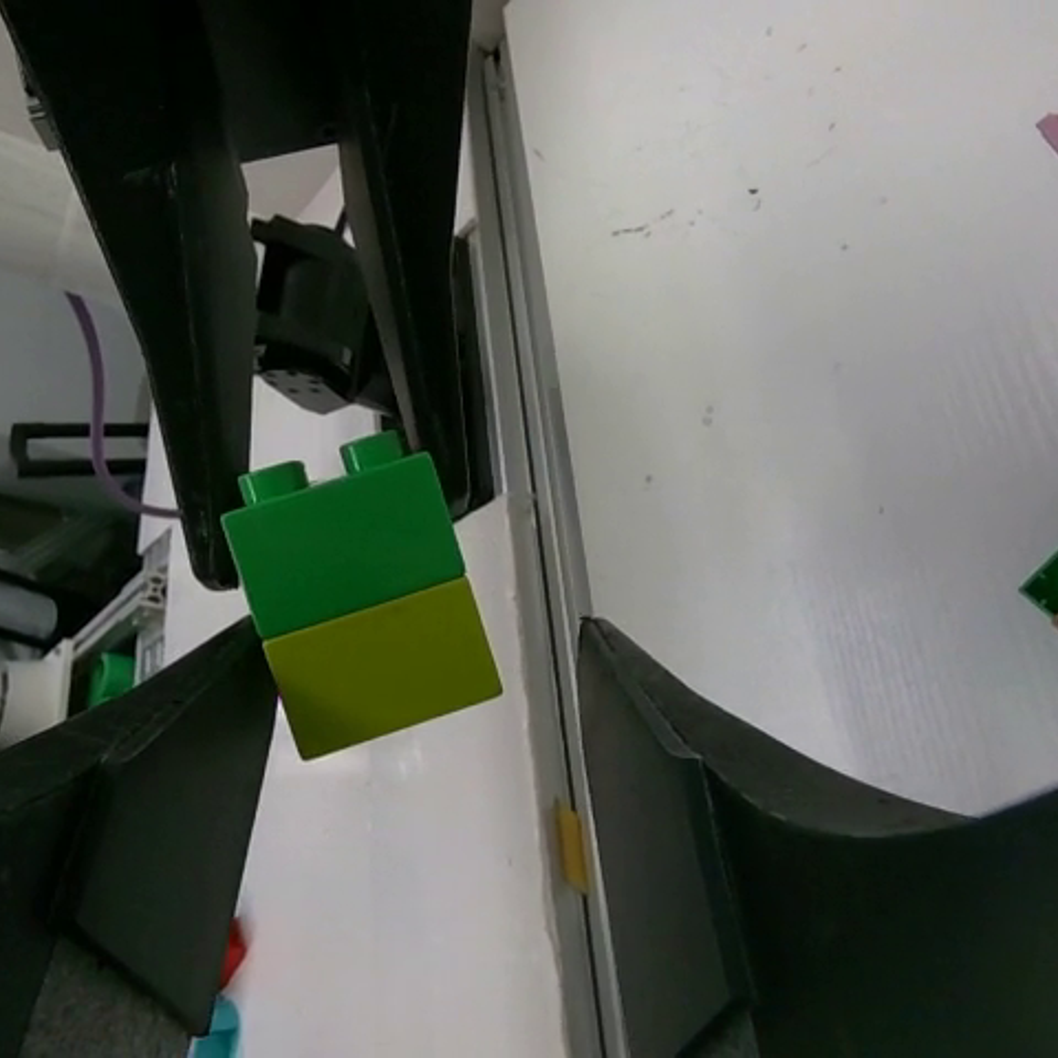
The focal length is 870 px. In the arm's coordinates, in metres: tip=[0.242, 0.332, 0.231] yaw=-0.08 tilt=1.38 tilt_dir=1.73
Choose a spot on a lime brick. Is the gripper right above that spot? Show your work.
Lime brick: pixel (386, 662)
Going straight down, the gripper lands at: (952, 749)
Offset right in the image ≈ 0.012 m, ignoring height (the point only appears left of the landing spot because of the viewpoint)
Offset up in the image ≈ -0.010 m, ignoring height (the point only appears above the landing spot because of the viewpoint)
Image right, in the arm's axes = (cos(yaw), sin(yaw)) = (cos(-0.08), sin(-0.08)) = (0.997, -0.080)
Image up, in the arm's axes = (-sin(yaw), cos(yaw)) = (0.080, 0.997)
Move = offset right × image right + offset up × image up = 0.012 × (0.997, -0.080) + (-0.010) × (0.080, 0.997) = (0.011, -0.011) m
New position = tip + move = (0.242, 0.332) + (0.011, -0.011) = (0.253, 0.321) m
Length of the move = √(0.011² + (-0.011)²) = 0.016 m
Lined up (within 0.02 m)? 0.016 < 0.02, so yes
